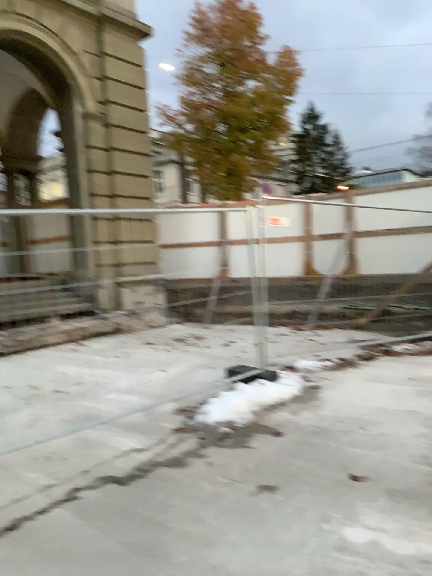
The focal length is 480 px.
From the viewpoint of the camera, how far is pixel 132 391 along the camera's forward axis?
15.5 feet

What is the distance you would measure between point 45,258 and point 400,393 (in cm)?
343

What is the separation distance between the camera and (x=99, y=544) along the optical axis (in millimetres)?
2570

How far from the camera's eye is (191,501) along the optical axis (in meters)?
2.92

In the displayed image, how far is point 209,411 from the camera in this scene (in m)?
4.32

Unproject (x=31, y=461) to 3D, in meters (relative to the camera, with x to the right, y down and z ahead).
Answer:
(-1.42, 1.39, 3.71)

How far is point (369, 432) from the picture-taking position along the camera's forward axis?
12.2 ft

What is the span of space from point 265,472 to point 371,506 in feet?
2.46

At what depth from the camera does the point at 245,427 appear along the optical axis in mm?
4031

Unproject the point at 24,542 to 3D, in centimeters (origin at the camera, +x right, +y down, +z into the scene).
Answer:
(-105, 144, 264)

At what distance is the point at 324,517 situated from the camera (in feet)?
8.63

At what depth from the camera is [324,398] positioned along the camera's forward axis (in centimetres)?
458

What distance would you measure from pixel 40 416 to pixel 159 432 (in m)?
1.27

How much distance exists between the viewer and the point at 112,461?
3.55 meters

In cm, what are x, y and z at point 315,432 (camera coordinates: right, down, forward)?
(80, 120, 382)

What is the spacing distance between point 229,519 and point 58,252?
2425 mm
